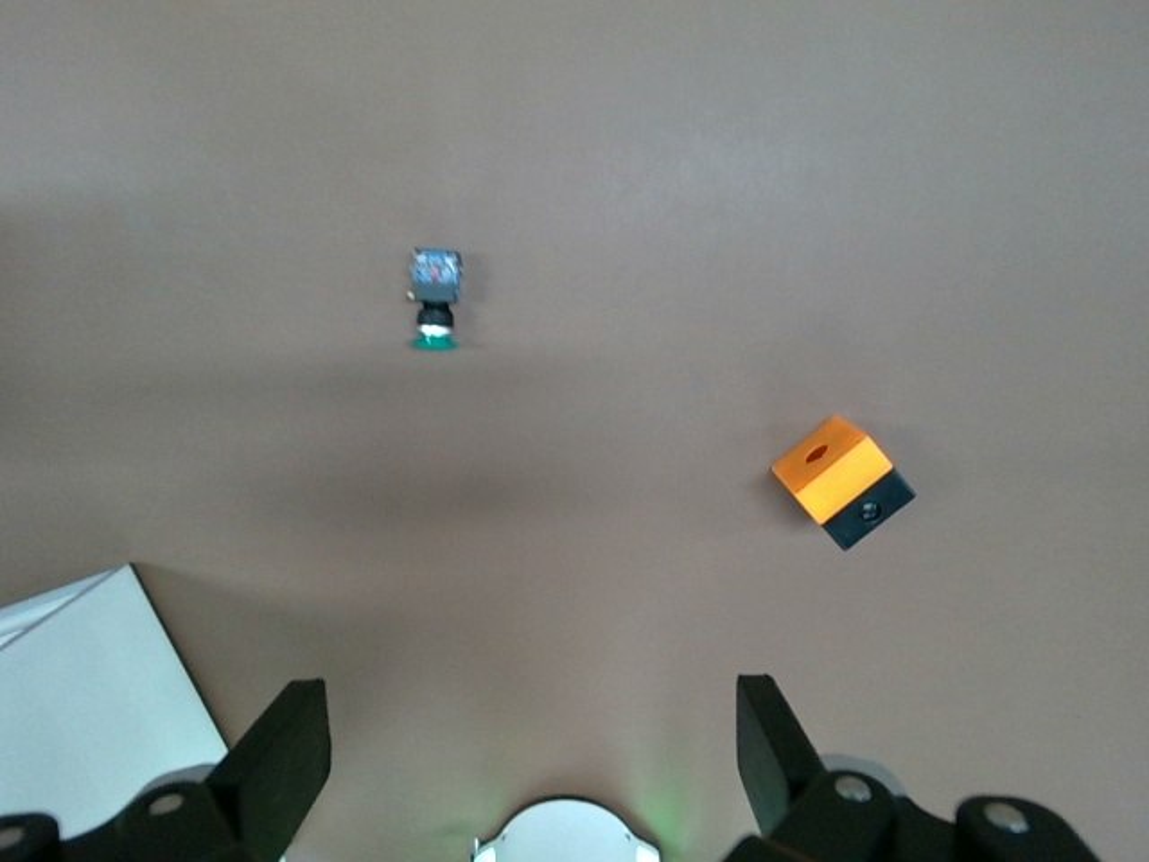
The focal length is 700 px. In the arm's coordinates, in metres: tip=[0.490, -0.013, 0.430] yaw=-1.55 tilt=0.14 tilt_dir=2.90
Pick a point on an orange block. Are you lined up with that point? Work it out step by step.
Orange block: at (828, 471)
Spot straight below the gripper: (578, 377)
Gap right in the image ~ 0.192 m
Gap up in the image ~ -0.063 m
Image right, in the arm's axes = (cos(yaw), sin(yaw)) = (cos(-1.55), sin(-1.55)) = (0.021, -1.000)
Image up, in the arm's axes = (-sin(yaw), cos(yaw)) = (1.000, 0.021)
Move = gap right * image right + gap up * image up = 0.192 * (0.021, -1.000) + (-0.063) * (1.000, 0.021) = (-0.059, -0.193) m
Target = tip + move = (0.490, -0.013) + (-0.059, -0.193) = (0.431, -0.206) m
Length of the move = sqrt((-0.059)**2 + (-0.193)**2) = 0.202 m
Lined up (within 0.02 m)? 0.202 >= 0.02, so no
